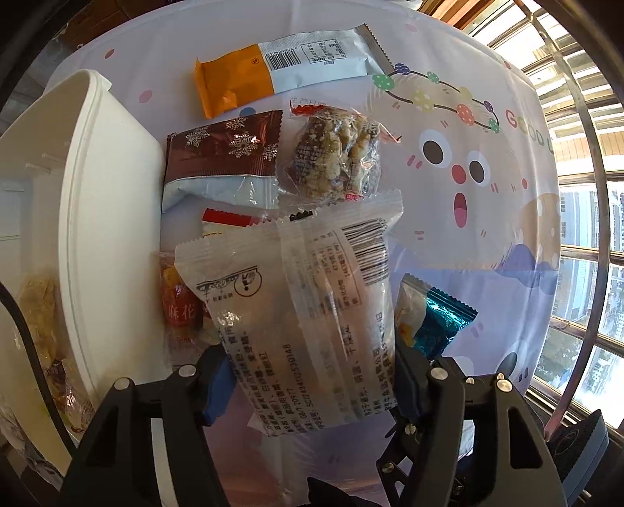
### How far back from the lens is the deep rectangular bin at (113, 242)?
It's 7.7 cm away.

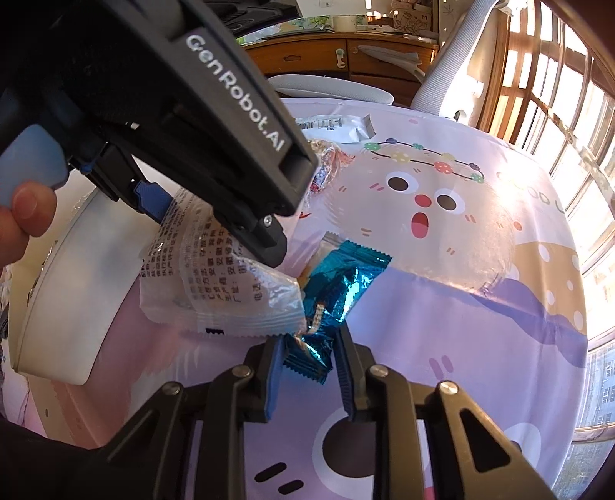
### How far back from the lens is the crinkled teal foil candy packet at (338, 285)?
It's 10.7 cm away.

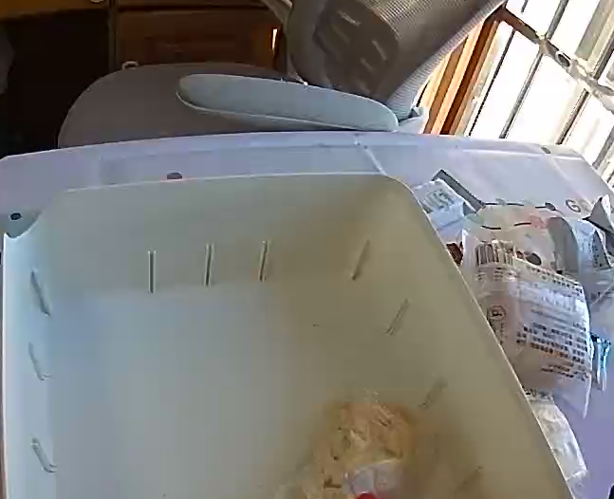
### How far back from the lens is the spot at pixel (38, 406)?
It's 29.0 cm away.

